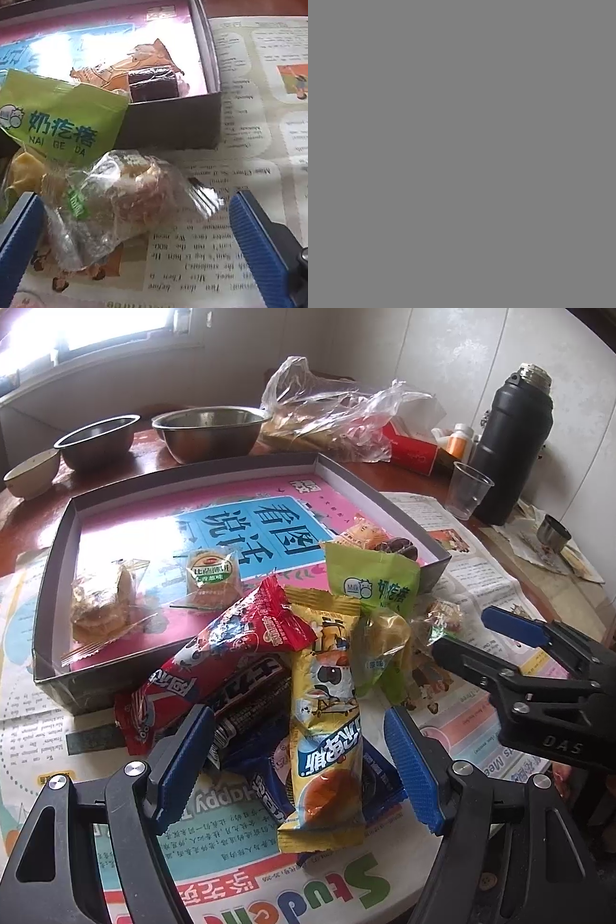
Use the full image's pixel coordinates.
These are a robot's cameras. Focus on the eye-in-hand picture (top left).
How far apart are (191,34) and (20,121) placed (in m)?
0.173

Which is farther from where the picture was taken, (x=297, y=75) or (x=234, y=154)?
(x=297, y=75)

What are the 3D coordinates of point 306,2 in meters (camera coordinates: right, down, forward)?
(0.192, -0.180, 0.301)

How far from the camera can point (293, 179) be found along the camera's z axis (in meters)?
0.153

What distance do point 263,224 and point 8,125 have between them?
13.4 centimetres

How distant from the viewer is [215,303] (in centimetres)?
12.1

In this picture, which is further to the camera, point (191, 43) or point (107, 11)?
point (107, 11)

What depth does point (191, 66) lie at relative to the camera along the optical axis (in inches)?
8.58

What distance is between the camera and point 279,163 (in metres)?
0.161

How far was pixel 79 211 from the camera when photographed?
0.388 feet

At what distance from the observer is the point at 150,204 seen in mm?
133

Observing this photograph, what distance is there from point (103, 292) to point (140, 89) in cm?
11.2

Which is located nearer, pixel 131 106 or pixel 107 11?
pixel 131 106

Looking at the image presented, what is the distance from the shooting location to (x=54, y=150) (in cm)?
15.0

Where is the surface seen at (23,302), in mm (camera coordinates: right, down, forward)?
(-64, 77, 128)

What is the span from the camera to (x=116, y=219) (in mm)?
127

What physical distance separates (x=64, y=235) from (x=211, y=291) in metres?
0.069

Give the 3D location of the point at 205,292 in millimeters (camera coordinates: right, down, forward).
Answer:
(23, 63, 125)

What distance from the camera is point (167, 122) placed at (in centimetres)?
16.2

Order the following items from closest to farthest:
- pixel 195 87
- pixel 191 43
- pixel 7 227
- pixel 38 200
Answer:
1. pixel 7 227
2. pixel 38 200
3. pixel 195 87
4. pixel 191 43

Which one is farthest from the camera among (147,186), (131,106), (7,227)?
(131,106)

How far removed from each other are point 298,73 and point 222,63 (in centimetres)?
6.3

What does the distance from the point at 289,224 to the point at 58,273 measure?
0.117 m
